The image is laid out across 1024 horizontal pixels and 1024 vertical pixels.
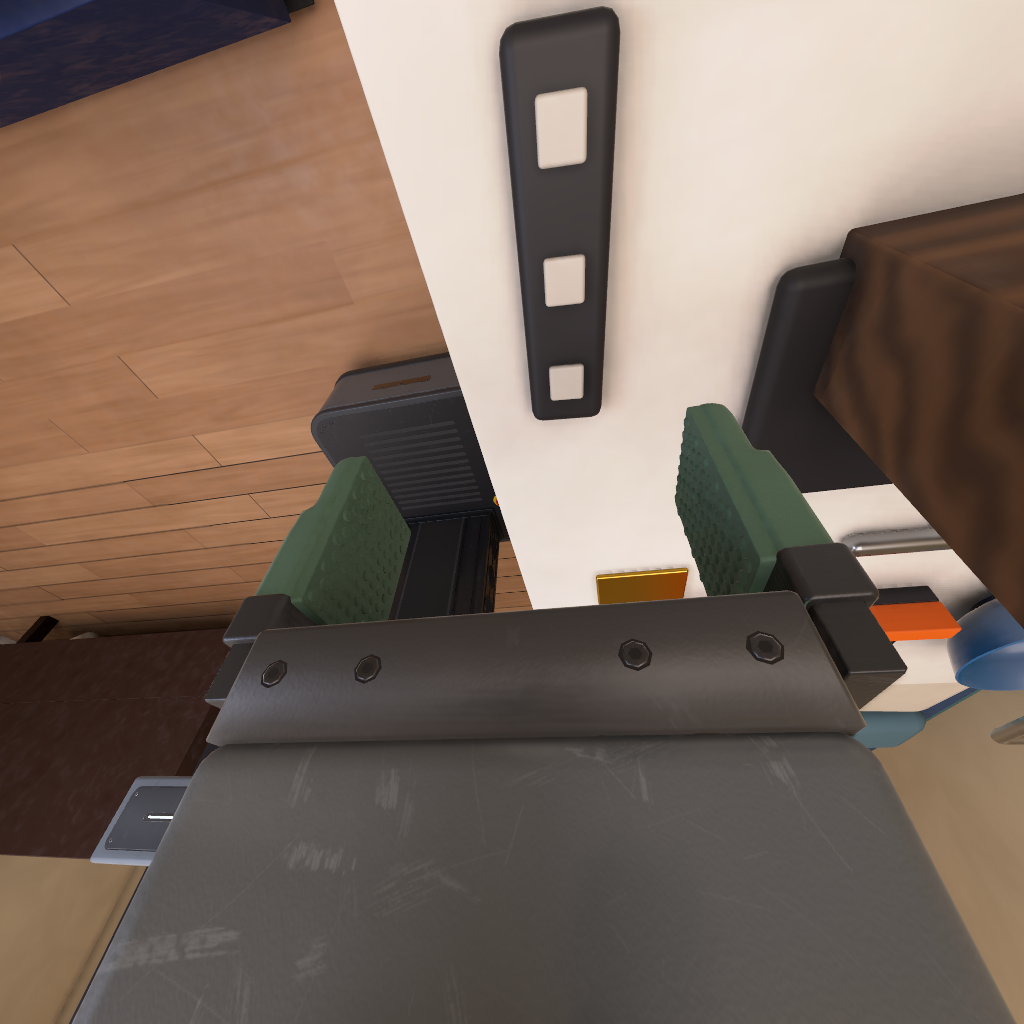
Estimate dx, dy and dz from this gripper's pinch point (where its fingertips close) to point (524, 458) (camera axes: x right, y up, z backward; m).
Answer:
(0.005, 0.030, -0.173)

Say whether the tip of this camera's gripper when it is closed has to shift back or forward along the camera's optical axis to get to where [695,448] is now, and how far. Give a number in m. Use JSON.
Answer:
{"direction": "back", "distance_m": 0.025}

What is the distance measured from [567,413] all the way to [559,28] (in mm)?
159

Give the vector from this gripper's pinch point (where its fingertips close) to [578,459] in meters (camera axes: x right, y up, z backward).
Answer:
(0.045, 0.029, -0.171)

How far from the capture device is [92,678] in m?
1.80

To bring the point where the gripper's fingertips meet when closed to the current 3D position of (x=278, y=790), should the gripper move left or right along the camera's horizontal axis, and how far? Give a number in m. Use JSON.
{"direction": "left", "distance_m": 0.037}

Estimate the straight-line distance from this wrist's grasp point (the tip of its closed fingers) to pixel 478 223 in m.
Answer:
0.15

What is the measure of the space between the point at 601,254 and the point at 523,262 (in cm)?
3.8

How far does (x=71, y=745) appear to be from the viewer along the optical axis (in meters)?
1.59

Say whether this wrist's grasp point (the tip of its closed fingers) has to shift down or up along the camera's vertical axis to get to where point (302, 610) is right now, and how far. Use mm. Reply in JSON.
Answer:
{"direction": "down", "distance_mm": 34}

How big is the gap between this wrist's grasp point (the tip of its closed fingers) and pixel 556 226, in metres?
0.13

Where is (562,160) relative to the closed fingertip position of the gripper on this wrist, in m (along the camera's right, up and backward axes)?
(0.016, 0.134, -0.034)

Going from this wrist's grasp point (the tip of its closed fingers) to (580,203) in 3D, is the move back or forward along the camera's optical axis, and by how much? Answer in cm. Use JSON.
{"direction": "forward", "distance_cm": 4.8}

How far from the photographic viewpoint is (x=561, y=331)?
220mm

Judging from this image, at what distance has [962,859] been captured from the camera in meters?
1.48

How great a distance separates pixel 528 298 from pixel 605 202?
0.171 ft

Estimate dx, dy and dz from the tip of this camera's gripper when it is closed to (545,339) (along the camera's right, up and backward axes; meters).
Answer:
(0.014, 0.085, -0.092)

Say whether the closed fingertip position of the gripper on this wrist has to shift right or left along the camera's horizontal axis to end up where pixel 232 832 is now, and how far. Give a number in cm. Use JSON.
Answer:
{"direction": "left", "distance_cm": 4.2}

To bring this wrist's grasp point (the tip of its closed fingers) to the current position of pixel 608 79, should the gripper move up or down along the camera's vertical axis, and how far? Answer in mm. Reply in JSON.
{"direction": "up", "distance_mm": 152}

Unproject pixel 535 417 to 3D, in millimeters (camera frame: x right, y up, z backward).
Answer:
(15, 62, -264)
